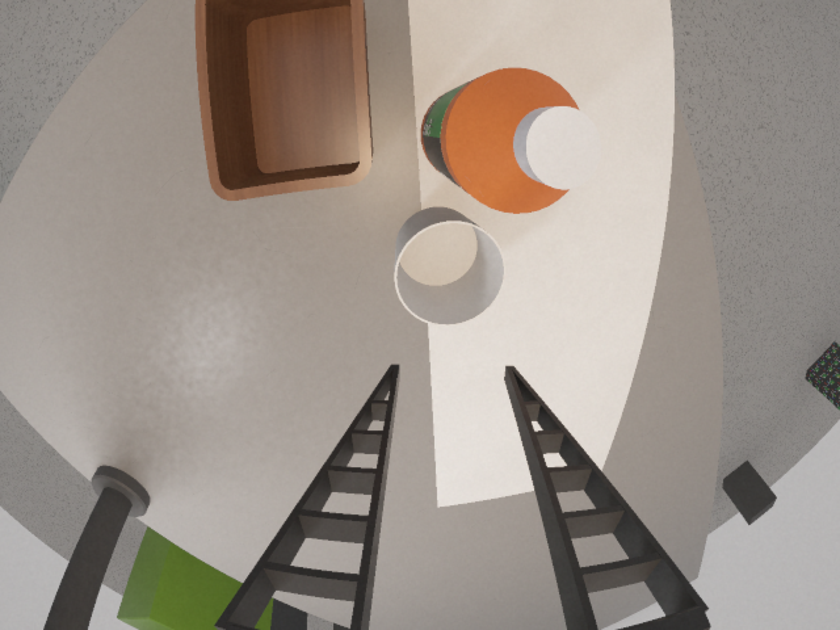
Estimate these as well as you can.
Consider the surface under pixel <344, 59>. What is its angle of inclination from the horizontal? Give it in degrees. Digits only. 0
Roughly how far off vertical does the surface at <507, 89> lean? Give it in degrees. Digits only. 36
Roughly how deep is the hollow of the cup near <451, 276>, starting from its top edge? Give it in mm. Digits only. 57
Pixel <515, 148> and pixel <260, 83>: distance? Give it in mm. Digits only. 189
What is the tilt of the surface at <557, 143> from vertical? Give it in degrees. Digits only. 90
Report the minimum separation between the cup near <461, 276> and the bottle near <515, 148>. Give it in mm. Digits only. 17
